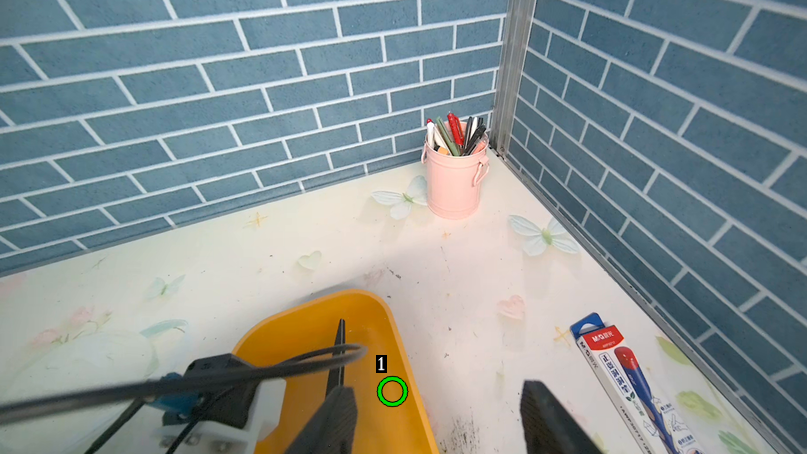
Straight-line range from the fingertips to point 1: 27.0 cm.
